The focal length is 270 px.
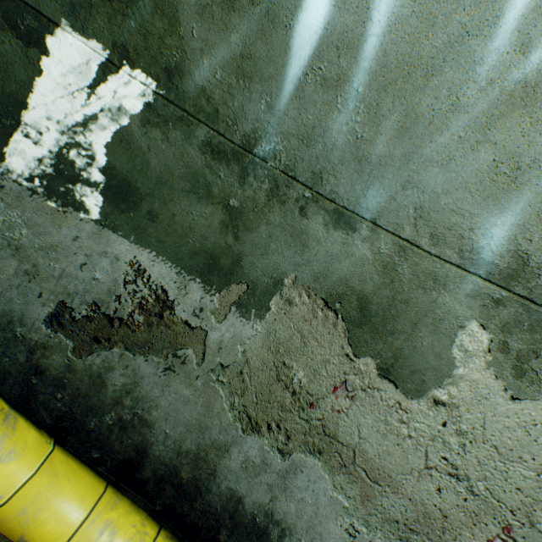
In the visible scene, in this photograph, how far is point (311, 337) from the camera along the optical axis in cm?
176

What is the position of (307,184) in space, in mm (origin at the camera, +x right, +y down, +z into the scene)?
(229, -539, 1682)

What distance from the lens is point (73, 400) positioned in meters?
2.00

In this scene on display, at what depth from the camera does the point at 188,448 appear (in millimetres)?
1955

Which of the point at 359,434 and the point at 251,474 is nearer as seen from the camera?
the point at 359,434

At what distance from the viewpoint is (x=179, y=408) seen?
196 cm

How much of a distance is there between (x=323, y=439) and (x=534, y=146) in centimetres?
190

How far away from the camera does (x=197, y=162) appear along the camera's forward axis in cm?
175

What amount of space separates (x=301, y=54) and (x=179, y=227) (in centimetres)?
123

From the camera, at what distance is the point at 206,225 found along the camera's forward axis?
1.83m

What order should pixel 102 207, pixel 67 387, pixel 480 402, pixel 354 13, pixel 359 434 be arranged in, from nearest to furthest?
pixel 354 13 → pixel 480 402 → pixel 359 434 → pixel 102 207 → pixel 67 387

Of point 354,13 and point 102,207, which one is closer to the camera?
point 354,13

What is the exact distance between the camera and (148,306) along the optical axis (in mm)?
1928

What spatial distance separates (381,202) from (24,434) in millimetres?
2479

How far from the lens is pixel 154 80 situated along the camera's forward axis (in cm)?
162

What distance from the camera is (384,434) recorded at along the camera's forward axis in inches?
62.1

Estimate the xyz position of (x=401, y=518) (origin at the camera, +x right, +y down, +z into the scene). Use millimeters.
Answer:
(719, 1361, 1489)

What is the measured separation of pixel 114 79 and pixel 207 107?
568 millimetres

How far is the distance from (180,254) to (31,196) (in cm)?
99

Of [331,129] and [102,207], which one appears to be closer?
[331,129]

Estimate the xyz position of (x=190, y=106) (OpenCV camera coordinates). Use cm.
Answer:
(-49, -101, 165)

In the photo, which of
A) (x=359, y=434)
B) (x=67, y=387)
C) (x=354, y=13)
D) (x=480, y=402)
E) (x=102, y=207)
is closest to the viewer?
(x=354, y=13)

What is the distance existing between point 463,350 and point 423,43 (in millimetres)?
1524
